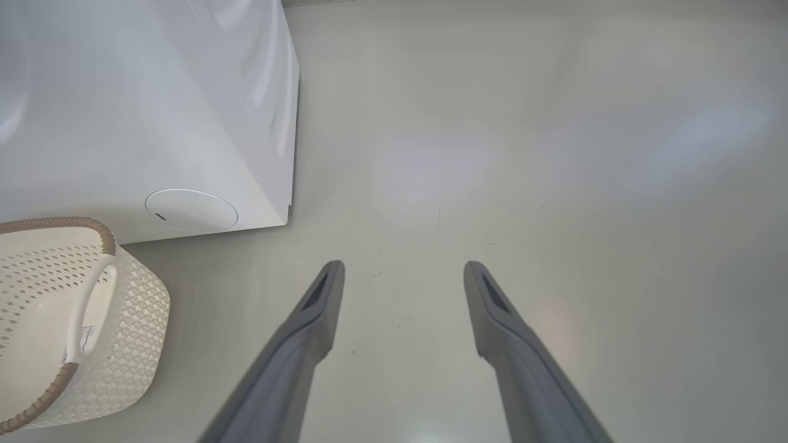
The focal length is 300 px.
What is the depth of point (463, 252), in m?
0.44
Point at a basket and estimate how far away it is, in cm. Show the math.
Location: (122, 307)
Endpoints: (85, 218), (85, 420)
Span in the image = 420 - 218 = 202 px
True span ≈ 20.7 cm
Depth = focal length × true span / span in the image = 300 × 20.7 / 202 = 30.7 cm
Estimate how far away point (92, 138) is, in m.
0.27
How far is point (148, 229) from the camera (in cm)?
41.4
